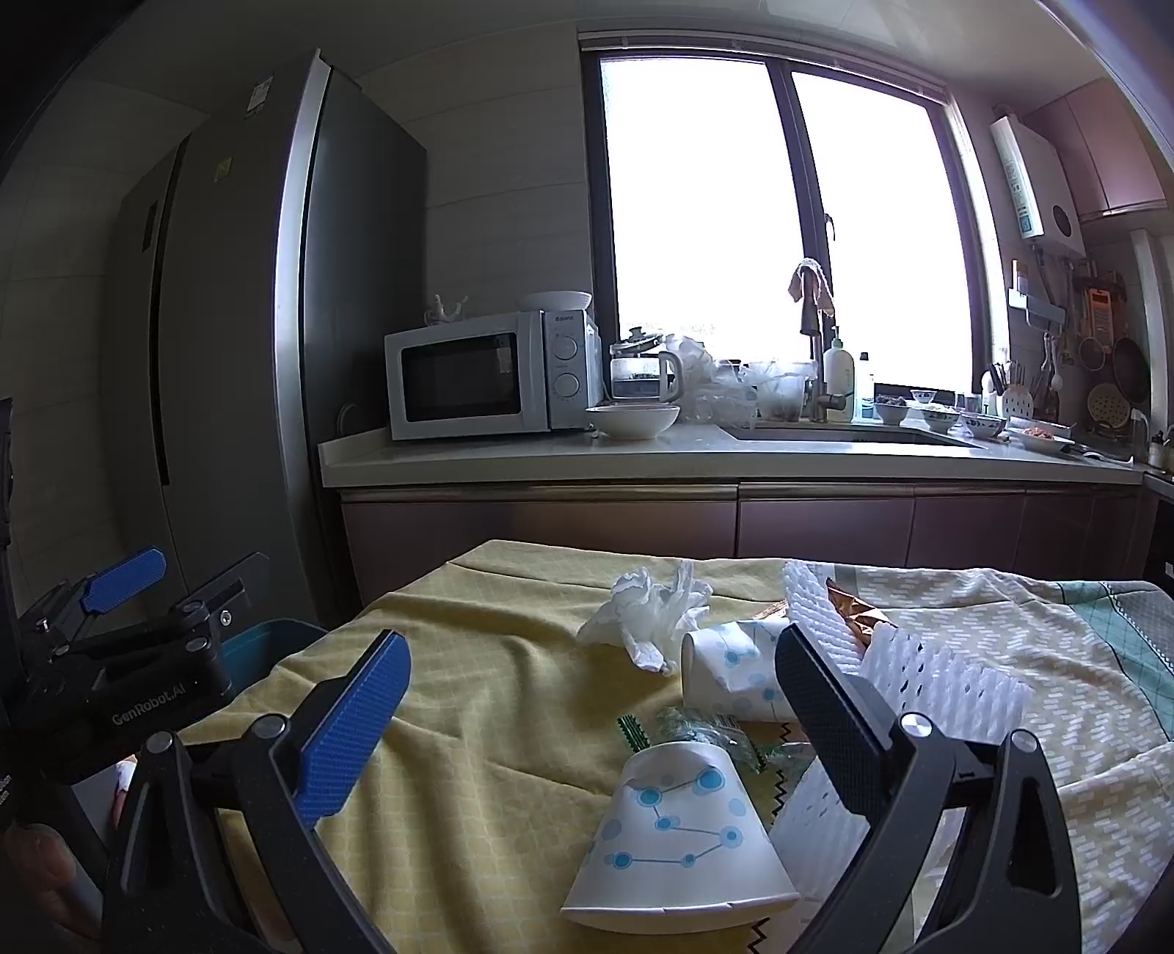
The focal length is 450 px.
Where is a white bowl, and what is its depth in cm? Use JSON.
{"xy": [625, 422], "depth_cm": 82.5}
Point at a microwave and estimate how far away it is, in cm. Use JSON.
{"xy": [523, 372], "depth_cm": 84.9}
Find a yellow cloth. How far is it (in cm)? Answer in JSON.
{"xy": [462, 833], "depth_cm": 16.9}
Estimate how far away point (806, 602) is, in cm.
24.2
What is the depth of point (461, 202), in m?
1.10
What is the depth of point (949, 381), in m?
1.18
